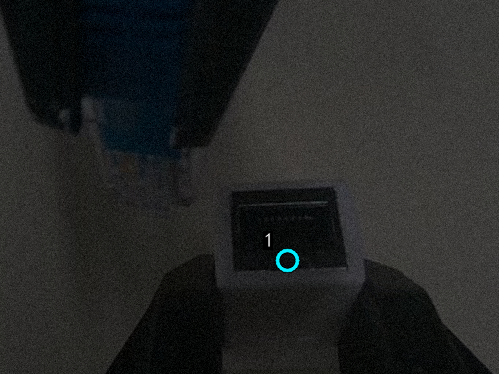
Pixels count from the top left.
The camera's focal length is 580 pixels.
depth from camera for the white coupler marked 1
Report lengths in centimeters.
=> 8.0 cm
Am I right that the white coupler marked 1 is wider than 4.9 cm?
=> No
